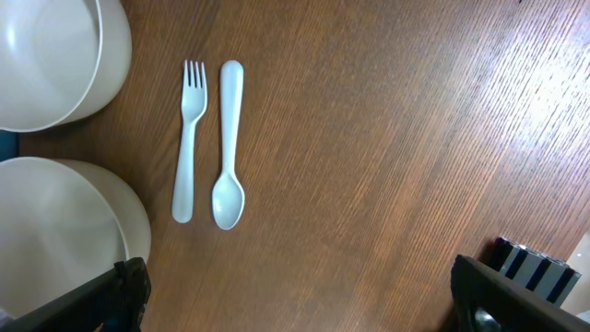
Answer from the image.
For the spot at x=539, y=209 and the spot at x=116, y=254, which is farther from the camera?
I think the spot at x=116, y=254.
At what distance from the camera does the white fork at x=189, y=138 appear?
Looks like 29.2 cm.
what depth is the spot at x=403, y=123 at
That's 27.1 cm.
